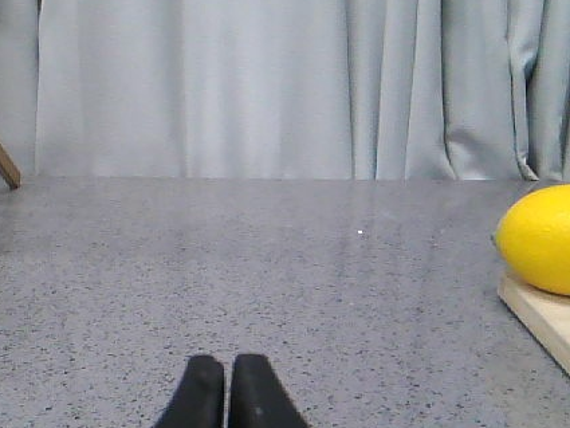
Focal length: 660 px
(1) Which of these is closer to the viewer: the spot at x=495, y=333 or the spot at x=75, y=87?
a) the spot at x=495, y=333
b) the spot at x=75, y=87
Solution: a)
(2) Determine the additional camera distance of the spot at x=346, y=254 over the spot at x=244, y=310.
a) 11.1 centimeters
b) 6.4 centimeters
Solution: a)
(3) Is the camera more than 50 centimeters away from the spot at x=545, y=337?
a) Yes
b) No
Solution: b)
